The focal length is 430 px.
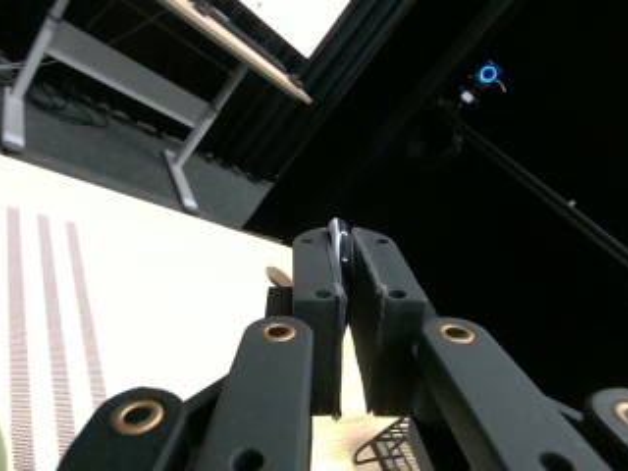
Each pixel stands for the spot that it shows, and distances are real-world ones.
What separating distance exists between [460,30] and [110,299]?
5.337 ft

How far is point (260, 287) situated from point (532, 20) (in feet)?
5.003

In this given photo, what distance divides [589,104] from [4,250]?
153.8 cm

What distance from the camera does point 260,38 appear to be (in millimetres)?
2029

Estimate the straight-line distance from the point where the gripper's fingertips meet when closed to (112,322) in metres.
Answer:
0.271

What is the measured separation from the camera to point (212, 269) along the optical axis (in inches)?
18.68

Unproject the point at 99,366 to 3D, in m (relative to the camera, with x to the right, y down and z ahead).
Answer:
(-0.148, 0.090, 0.288)

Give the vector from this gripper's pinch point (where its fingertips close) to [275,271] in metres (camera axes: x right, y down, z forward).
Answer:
(-0.058, 0.041, 0.459)

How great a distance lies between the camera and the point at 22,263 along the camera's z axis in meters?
0.307

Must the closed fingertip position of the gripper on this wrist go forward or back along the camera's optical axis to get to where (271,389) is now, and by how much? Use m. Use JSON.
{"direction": "back", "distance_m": 0.056}

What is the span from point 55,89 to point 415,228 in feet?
5.862

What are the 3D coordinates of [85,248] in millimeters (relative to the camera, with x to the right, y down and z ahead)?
(-199, 11, 363)

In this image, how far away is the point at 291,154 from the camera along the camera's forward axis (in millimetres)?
2773

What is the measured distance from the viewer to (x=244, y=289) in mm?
488

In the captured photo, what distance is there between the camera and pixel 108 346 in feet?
0.998

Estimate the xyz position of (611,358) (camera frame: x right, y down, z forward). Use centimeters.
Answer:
(80.3, 33.2, 116.5)

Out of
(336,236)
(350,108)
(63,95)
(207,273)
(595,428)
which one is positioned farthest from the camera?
(63,95)

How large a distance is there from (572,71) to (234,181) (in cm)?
182.5

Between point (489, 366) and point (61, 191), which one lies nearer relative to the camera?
point (489, 366)

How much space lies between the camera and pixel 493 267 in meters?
1.429

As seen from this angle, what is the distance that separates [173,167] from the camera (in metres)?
2.132

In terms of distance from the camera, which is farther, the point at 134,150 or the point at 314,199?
the point at 134,150

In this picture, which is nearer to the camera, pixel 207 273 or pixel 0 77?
pixel 207 273

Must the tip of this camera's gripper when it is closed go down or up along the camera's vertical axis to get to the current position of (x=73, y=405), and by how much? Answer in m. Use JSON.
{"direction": "down", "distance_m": 0.096}

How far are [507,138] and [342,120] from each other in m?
0.585

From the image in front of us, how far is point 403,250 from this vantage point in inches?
66.11

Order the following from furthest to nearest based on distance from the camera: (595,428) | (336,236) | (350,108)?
(350,108)
(336,236)
(595,428)
